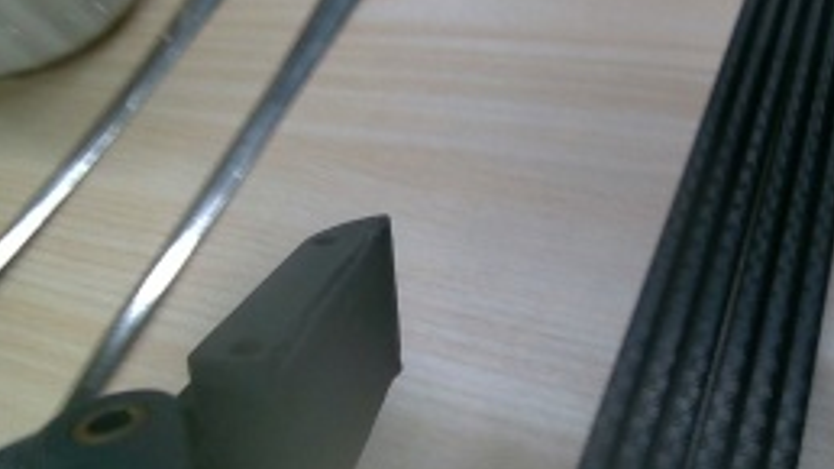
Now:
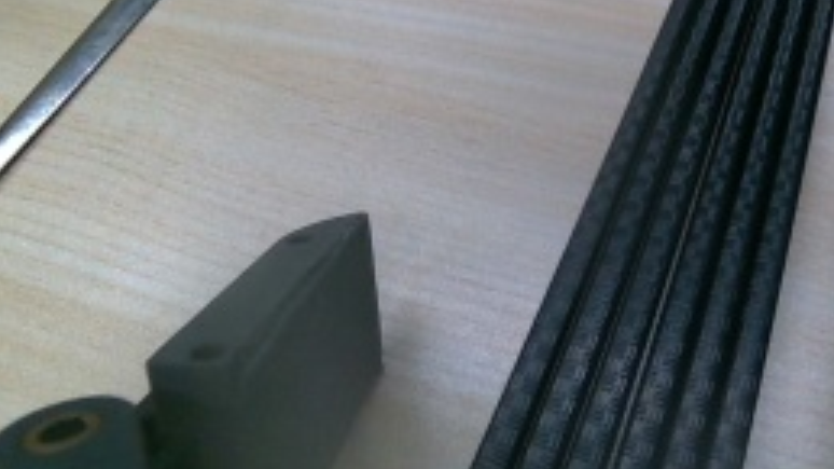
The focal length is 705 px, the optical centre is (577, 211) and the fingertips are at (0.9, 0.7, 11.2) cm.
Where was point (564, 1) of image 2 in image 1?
[621, 85]
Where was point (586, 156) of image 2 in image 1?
[647, 224]
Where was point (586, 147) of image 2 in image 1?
[647, 215]
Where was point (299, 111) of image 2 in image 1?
[407, 199]
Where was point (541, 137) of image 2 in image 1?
[608, 209]
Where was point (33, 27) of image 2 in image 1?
[191, 142]
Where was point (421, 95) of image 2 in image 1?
[505, 178]
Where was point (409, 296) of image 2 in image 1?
[508, 352]
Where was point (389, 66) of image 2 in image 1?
[476, 154]
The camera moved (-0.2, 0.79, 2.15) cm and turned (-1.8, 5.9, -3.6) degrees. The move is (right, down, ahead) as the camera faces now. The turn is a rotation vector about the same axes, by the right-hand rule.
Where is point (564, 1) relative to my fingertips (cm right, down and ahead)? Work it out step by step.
Same point in image 1: (621, 85)
Lens distortion: small
Corrected for the turn = (621, 85) rotated by (1.8, -5.9, 3.6) degrees = (557, 63)
Shift in y = 63 - 1 = 62 px
Pixels from centre = 63 - 211 = -148 px
Depth = (focal length × move down - pixels from centre × move ahead) / shift = (705 × 0.79 - (-148) × 2.15) / 62 = (556.95 - (-318.2)) / 62 = 875.15 / 62 = 14.1 cm
Right of the camera = (x - centre x) × depth / focal length = (564 - 577) × 14.1 / 705 = -0.3 cm
Down from the camera = (y - centre y) × depth / focal length = (1 - 211) × 14.1 / 705 = -4.2 cm
Offset = (right, down, depth) - fingertips = (-0.3, -4.2, 14.1) - (0.9, 0.7, 11.2) = (-1.2, -4.9, 2.9) cm
Between the fingers? no
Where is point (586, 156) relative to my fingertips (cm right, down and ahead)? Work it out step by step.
Same point in image 1: (647, 224)
Lens distortion: small
Corrected for the turn = (647, 224) rotated by (1.8, -5.9, 3.6) degrees = (574, 204)
Shift in y = 204 - 156 = 48 px
Pixels from centre = 204 - 211 = -7 px
Depth = (focal length × move down - pixels from centre × move ahead) / shift = (705 × 0.79 - (-7) × 2.15) / 48 = (556.95 - (-15.05)) / 48 = 572 / 48 = 11.9 cm
Right of the camera = (x - centre x) × depth / focal length = (586 - 577) × 11.9 / 705 = 0.2 cm
Down from the camera = (y - centre y) × depth / focal length = (156 - 211) × 11.9 / 705 = -0.9 cm
Offset = (right, down, depth) - fingertips = (0.2, -0.9, 11.9) - (0.9, 0.7, 11.2) = (-0.7, -1.6, 0.7) cm
Between the fingers? maybe
